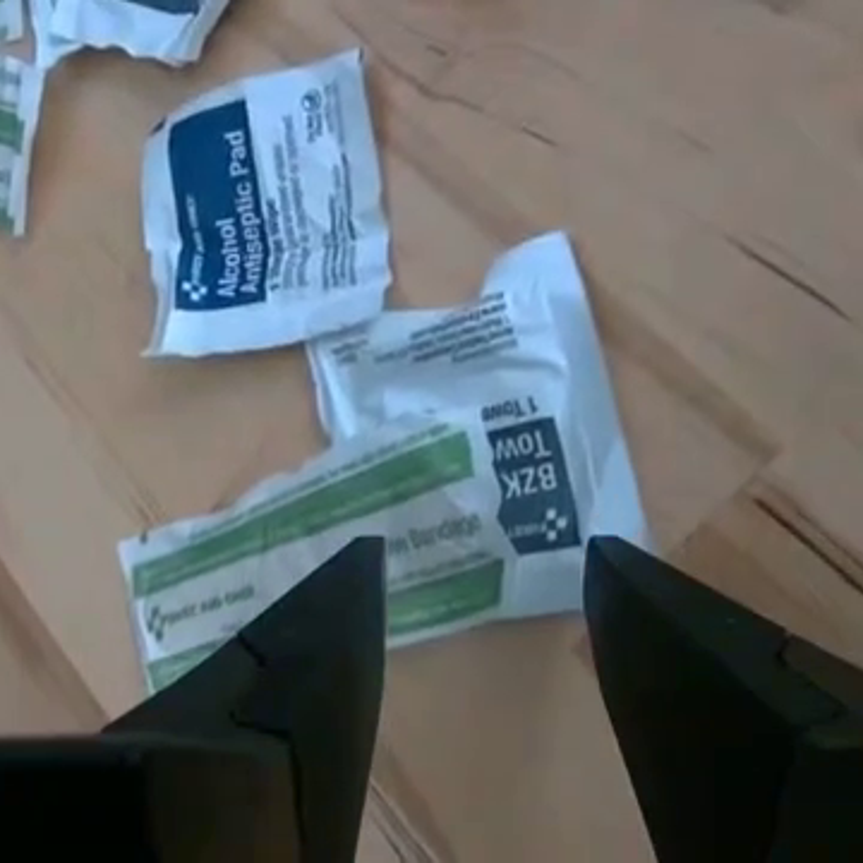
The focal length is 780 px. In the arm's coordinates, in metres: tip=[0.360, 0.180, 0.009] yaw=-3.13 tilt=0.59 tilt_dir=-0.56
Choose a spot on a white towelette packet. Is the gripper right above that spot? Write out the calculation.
White towelette packet: pixel (485, 411)
Where the gripper would land: (527, 548)
Offset right in the picture ≈ -0.008 m
Offset up in the picture ≈ 0.021 m
Picture right, in the arm's axes = (cos(yaw), sin(yaw)) = (cos(-3.13), sin(-3.13)) = (-1.000, -0.012)
Picture up, in the arm's axes = (-sin(yaw), cos(yaw)) = (0.012, -1.000)
Move = offset right × picture right + offset up × picture up = -0.008 × (-1.000, -0.012) + 0.021 × (0.012, -1.000) = (0.008, -0.021) m
Goal = tip + move = (0.360, 0.180) + (0.008, -0.021) = (0.368, 0.159) m
Distance to move = √(0.008² + (-0.021)²) = 0.022 m
Lined up (within 0.02 m)? 0.022 ≥ 0.02, so no
